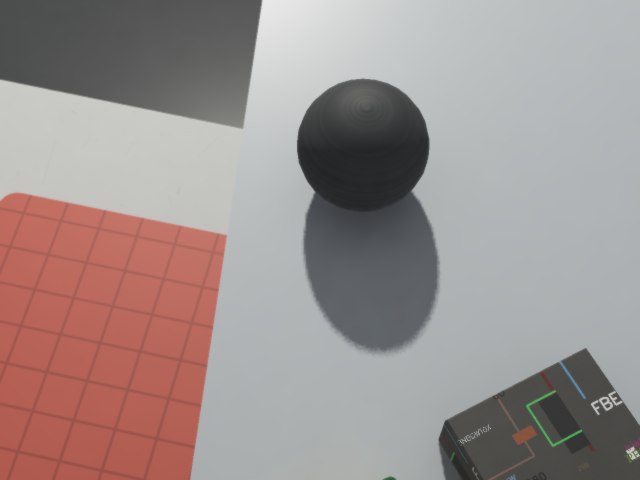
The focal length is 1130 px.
What's the distance from my viewpoint to the ball located at 363,145?

535 millimetres.

I want the depth gap: how far behind the point at 323,247 is the point at 133,244?

326 millimetres.

How far is the point at 460,95 from me, looking through this camera?

625 millimetres.

I'd like to know which is nearer the camera: the point at 215,119 or the point at 551,63.

The point at 551,63.

